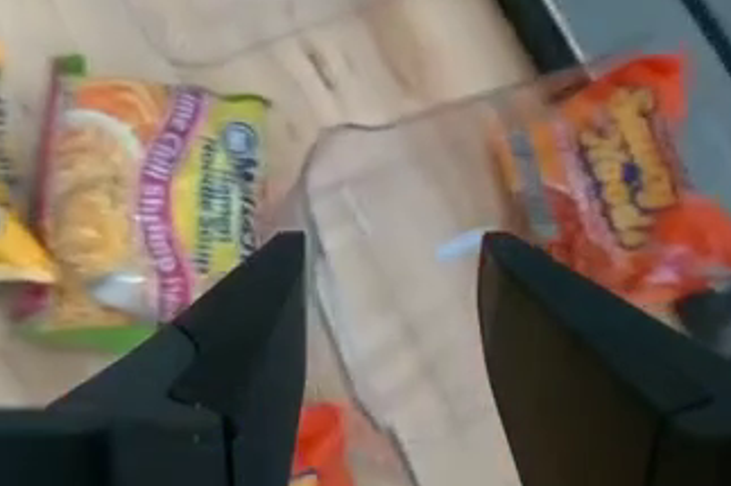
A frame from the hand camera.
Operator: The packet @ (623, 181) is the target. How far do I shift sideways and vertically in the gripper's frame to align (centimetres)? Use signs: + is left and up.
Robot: -15.2, -10.8
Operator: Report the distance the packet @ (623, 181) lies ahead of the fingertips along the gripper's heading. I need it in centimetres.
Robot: 27.7
